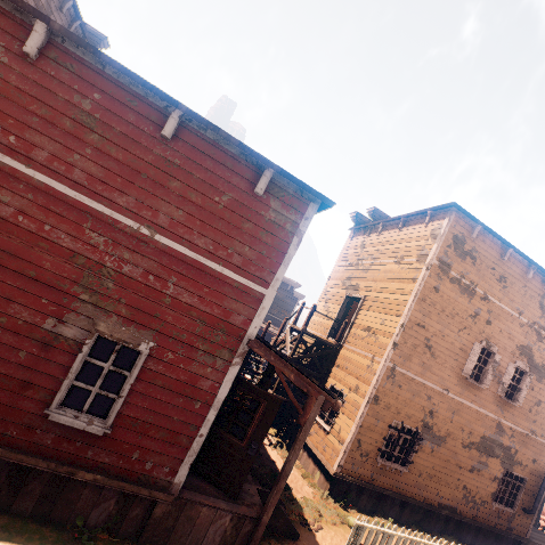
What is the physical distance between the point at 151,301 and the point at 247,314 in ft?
5.57

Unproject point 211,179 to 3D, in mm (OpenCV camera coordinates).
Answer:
(-1050, -1626, 6713)

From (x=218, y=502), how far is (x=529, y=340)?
44.3 feet

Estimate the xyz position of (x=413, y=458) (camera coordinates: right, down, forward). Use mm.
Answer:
(5115, 6762, 12418)

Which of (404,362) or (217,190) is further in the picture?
(404,362)

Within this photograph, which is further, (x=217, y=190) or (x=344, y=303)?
(x=344, y=303)

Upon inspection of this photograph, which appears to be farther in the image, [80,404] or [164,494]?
[80,404]

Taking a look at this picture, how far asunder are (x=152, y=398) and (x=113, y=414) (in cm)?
64

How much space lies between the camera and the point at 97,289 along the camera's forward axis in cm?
623

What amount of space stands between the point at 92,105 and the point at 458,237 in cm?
1181

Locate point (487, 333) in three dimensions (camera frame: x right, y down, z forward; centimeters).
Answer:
(830, 236, 1328)

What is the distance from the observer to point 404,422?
485 inches

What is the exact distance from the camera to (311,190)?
6.95m

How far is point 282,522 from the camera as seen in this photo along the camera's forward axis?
8477 mm

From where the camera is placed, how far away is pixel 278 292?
115 feet

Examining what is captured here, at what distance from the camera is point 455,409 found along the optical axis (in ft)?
42.3

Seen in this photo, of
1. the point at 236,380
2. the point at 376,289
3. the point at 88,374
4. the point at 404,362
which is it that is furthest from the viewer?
the point at 376,289

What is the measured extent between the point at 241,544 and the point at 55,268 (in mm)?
6041

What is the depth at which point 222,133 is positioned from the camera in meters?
6.53

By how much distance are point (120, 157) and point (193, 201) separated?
4.26 ft

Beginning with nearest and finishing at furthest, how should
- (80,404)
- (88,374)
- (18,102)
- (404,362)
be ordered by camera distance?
1. (18,102)
2. (80,404)
3. (88,374)
4. (404,362)

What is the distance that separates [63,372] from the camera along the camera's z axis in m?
6.10

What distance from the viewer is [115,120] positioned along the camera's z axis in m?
6.34
